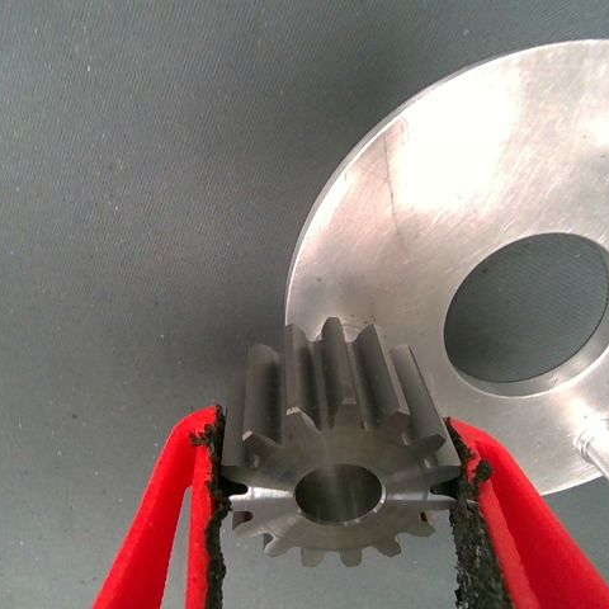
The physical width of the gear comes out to 0.036m.
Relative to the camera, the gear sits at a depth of 0.079m.
